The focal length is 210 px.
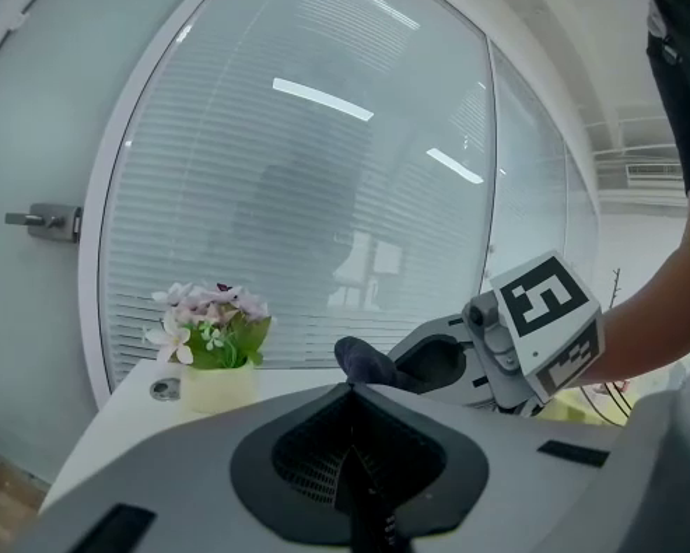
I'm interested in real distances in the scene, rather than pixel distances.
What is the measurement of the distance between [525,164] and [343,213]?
100.7 cm

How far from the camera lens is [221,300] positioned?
0.292m

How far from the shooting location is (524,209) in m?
0.783

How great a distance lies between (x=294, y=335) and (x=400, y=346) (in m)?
0.323

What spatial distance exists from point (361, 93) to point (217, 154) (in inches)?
15.10

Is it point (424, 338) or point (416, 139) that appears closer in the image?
point (424, 338)

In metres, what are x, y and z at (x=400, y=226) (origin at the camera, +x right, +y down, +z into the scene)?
(0.146, -0.133, 0.539)

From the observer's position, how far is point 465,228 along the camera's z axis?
2.068 feet

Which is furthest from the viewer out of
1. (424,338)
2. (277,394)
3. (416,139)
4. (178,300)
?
(416,139)

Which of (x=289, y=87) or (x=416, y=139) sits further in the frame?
(x=416, y=139)

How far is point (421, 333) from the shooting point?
0.668 ft

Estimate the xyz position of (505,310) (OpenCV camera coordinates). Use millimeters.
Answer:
(119, 24, 133)

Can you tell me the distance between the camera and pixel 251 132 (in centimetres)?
37.8

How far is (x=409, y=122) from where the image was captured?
1.669 ft

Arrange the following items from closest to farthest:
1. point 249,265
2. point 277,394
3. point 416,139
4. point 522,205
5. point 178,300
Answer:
point 178,300 → point 277,394 → point 249,265 → point 416,139 → point 522,205

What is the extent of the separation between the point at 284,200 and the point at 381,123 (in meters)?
0.327

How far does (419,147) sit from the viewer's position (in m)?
0.530

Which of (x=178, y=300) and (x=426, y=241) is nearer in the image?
(x=178, y=300)

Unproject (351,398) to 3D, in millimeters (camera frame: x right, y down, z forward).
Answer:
(3, 60, 96)

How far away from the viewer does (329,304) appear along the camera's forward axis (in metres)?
0.494

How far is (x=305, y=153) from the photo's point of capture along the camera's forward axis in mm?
427

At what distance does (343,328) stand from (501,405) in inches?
16.47

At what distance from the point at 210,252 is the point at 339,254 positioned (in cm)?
27.5
